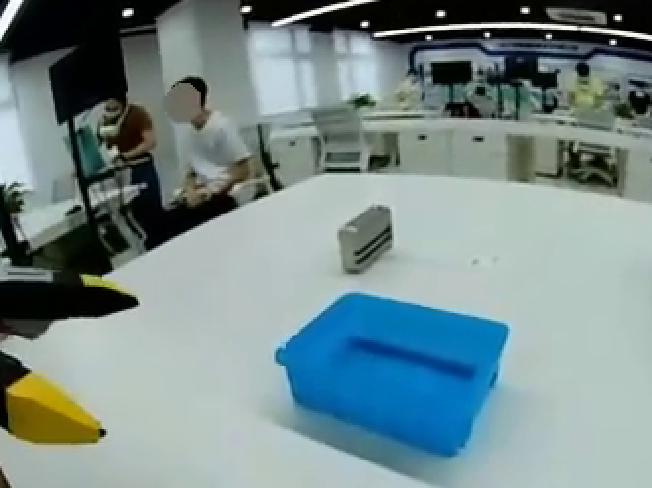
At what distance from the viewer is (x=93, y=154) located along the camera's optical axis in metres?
1.619

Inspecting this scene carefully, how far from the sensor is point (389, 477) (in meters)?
0.256

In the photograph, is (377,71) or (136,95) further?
(377,71)

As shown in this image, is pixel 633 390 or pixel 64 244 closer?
pixel 633 390

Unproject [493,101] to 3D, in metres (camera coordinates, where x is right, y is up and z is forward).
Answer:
(1.989, 1.855, 4.663)

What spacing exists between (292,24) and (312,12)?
35.6cm

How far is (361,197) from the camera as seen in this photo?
0.991 meters

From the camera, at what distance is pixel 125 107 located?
2201 millimetres

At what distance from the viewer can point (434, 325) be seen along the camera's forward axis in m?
0.366

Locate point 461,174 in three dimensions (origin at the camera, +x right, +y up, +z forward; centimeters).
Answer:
(86.3, 47.8, 258.4)

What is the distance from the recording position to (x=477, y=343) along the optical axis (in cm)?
34.1

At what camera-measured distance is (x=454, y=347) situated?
356 mm

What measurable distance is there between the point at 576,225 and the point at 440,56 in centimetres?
579.4

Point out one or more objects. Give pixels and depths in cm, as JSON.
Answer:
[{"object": "blue container", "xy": [394, 366], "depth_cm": 37.2}]

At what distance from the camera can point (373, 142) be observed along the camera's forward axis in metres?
3.015

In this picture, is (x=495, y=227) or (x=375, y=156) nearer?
(x=495, y=227)

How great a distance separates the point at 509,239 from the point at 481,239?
4.7 centimetres

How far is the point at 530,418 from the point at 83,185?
74.50 inches
